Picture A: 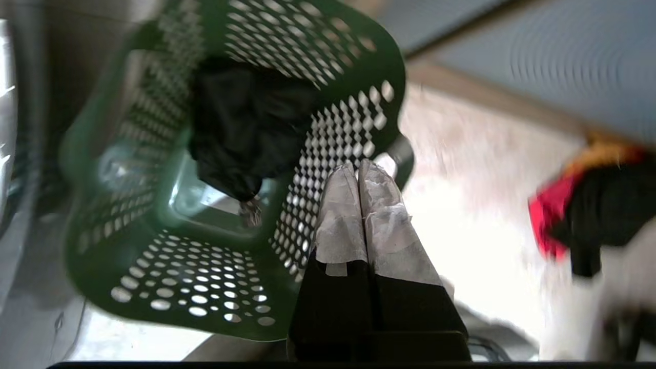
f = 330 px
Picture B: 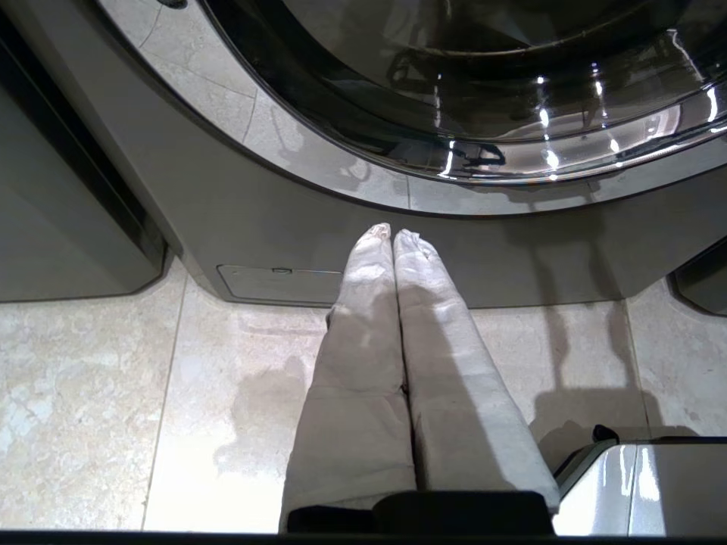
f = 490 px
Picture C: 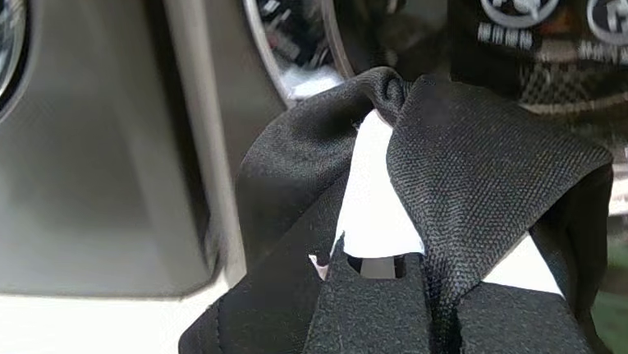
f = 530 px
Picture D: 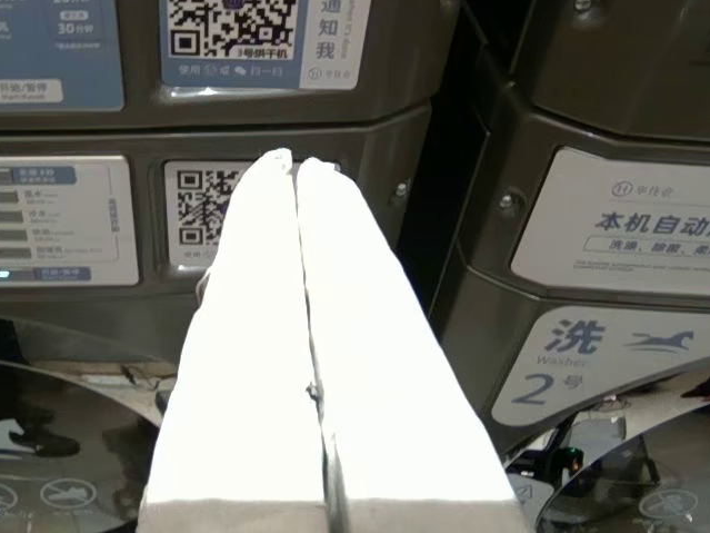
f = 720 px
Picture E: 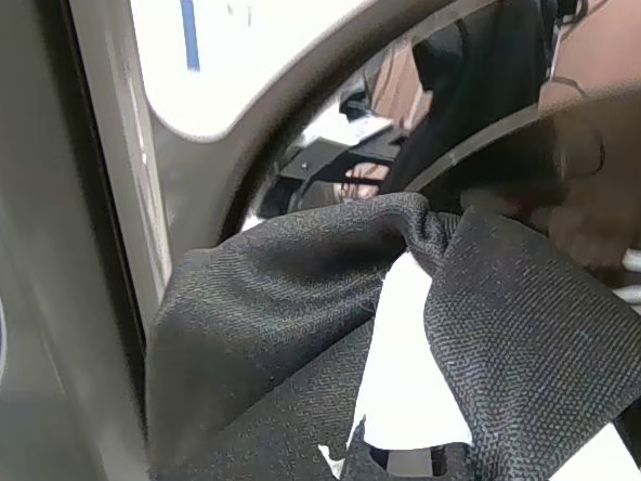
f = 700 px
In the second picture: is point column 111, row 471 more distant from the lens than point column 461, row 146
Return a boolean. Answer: True
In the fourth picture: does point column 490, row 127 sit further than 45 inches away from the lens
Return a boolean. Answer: False
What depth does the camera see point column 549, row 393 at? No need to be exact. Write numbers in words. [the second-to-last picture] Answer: Twenty-three inches.
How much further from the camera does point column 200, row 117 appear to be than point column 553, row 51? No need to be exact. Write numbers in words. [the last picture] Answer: Two inches.
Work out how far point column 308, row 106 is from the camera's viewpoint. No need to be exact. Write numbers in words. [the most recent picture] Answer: Thirteen inches.
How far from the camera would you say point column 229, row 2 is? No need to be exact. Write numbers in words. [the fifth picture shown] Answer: Twelve inches.
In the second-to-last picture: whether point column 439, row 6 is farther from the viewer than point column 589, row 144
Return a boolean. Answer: False
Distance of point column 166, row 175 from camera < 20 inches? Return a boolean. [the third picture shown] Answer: False
